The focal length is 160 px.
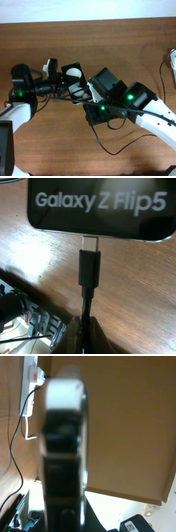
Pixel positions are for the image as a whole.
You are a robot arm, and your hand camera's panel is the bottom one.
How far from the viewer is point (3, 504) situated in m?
0.453

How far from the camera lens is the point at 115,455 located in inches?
36.68

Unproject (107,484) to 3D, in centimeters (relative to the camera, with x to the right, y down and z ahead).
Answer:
(11.8, 24.8, 98.0)

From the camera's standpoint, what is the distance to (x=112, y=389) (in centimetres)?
85.0

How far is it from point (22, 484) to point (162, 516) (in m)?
2.771

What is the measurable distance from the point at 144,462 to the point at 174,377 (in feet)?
1.545

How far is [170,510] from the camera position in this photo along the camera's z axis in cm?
268.2

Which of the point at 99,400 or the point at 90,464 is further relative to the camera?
the point at 90,464

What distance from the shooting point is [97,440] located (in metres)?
0.910

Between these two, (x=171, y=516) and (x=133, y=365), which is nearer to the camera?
(x=133, y=365)

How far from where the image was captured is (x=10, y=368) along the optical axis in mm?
382

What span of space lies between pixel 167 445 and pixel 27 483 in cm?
76.6

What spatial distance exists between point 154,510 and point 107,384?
2496mm

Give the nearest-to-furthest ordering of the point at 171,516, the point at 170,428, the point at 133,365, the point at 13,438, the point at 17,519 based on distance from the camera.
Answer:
the point at 13,438, the point at 17,519, the point at 133,365, the point at 170,428, the point at 171,516

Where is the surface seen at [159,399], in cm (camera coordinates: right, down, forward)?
(37.2, -23.4, 86.7)

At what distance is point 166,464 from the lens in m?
0.943

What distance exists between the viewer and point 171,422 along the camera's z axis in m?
0.894
